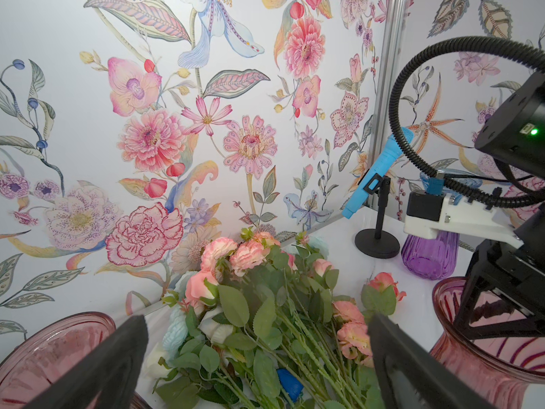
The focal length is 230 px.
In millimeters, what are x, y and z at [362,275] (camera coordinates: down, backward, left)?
(160, -570, -215)

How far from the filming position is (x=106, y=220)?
42.3cm

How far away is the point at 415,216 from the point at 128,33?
48.6cm

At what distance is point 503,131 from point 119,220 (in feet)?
1.800

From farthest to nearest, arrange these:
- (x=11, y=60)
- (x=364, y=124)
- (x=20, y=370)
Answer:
(x=364, y=124) → (x=11, y=60) → (x=20, y=370)

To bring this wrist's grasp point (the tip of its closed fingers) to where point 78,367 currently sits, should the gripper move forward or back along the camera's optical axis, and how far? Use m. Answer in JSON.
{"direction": "back", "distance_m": 0.032}

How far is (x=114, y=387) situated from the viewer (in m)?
0.078

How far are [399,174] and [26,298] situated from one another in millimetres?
994

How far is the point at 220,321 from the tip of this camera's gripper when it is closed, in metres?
0.301

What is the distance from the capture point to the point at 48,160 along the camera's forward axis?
1.138ft

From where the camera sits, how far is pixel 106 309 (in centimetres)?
47.9

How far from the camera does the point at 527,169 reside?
0.188m

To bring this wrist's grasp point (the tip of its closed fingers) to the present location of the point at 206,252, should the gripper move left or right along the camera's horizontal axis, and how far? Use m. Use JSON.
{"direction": "left", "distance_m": 0.116}

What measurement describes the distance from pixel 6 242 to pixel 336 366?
0.558m

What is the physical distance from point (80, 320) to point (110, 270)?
10.16 inches

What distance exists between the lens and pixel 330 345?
0.402m

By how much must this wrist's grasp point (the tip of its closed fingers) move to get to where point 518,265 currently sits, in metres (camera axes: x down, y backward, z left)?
(-0.003, -0.103, -0.204)

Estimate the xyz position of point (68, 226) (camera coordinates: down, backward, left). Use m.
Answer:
(0.038, -0.392, 0.369)

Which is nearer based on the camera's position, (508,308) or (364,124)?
(508,308)

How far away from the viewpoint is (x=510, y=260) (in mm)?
204

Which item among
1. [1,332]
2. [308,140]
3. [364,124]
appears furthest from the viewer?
[364,124]

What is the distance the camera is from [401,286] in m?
0.540

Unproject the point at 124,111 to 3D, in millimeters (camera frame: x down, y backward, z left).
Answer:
(-153, -384, 261)

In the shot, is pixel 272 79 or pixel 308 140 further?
pixel 308 140

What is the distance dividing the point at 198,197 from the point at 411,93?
0.676 m

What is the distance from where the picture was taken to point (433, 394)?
0.066 meters

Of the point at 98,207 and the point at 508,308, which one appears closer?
the point at 508,308
